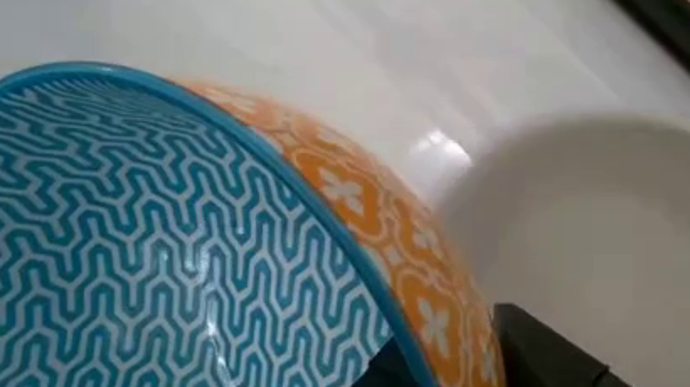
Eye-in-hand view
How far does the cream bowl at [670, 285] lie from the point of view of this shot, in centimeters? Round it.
28 centimeters
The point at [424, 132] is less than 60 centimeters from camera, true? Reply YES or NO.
YES
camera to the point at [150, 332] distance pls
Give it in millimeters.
145 millimeters
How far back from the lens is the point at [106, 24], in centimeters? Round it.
38 centimeters
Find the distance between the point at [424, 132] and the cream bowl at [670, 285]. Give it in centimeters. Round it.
17 centimeters
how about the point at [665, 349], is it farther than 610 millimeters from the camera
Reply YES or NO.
NO
